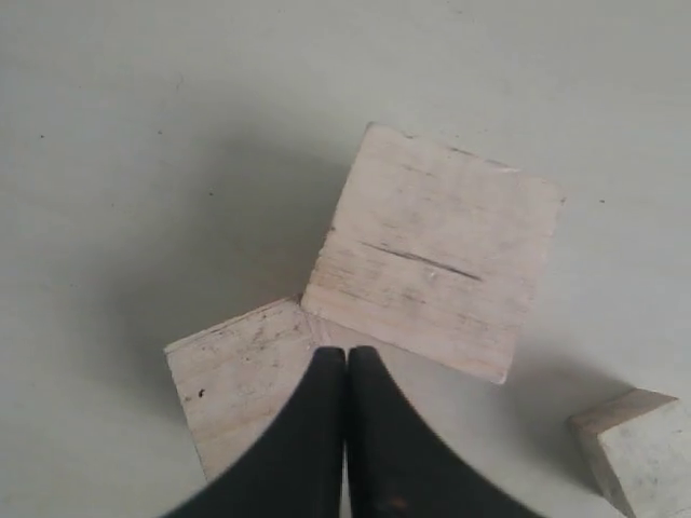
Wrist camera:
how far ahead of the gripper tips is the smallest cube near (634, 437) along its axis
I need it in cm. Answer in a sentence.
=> Projected onto the approach axis, the distance from the fingertips to the smallest cube near (634, 437) comes to 7.6 cm.
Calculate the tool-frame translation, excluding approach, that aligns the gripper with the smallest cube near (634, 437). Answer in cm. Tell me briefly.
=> You'd move 11.9 cm right and 8.0 cm down.
